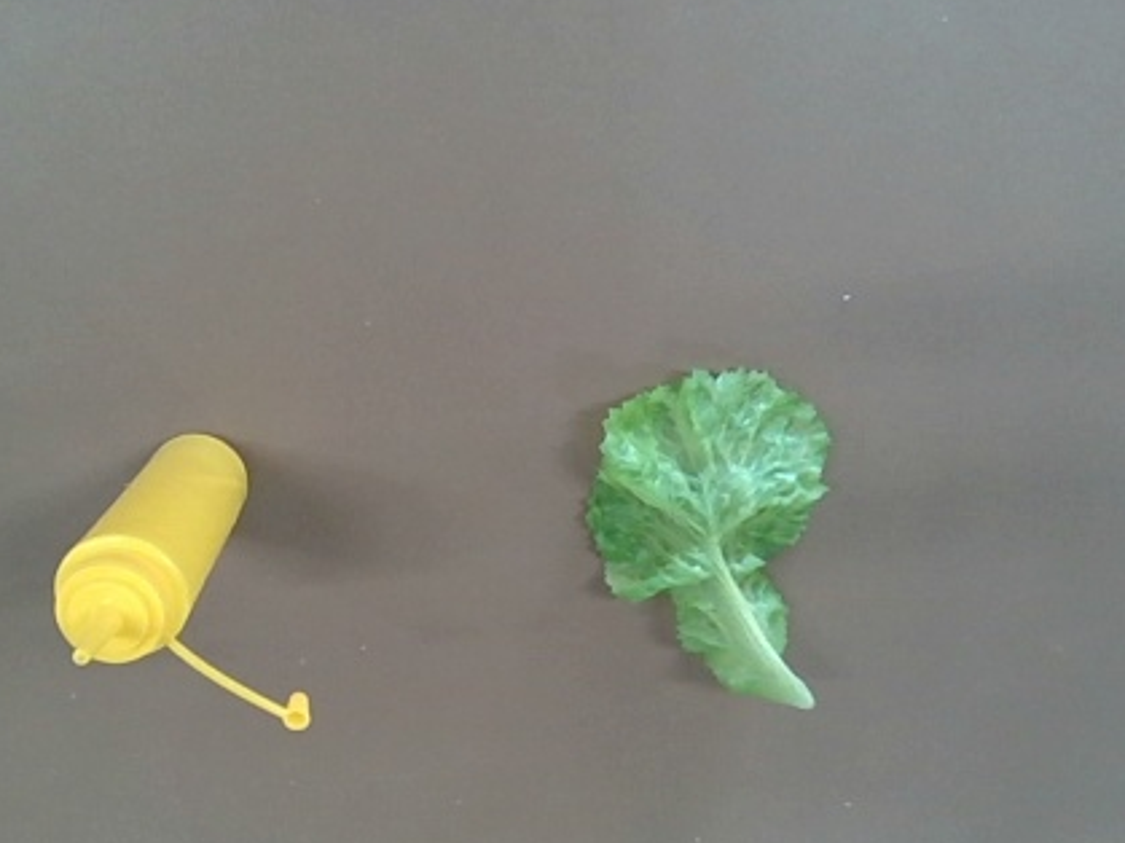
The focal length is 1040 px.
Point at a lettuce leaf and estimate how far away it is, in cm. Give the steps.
Location: (704, 489)
Opposite edges: (696, 652), (714, 373)
Size in pixels = √((714 - 696)² + (652 - 373)²) = 280 px
Real size ≈ 13.7 cm
Depth = focal length · real size / size in pixels = 1040 · 13.7 / 280 = 50.9 cm
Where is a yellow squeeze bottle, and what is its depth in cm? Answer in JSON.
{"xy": [127, 583], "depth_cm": 35.5}
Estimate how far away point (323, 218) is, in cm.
45.4
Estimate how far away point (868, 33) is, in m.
0.431
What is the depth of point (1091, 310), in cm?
47.6
